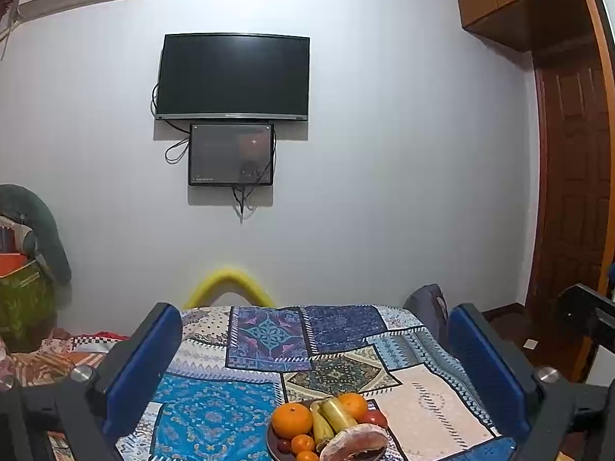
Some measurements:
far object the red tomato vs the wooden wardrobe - the wooden wardrobe
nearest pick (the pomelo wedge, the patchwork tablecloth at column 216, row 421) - the pomelo wedge
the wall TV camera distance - 1386 mm
